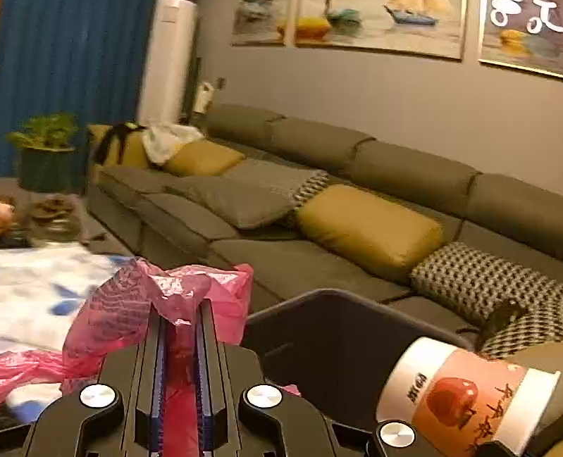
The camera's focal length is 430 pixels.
For this image, is the dark grey plastic bin at (335, 345) less than 100 cm away from the camera?

yes

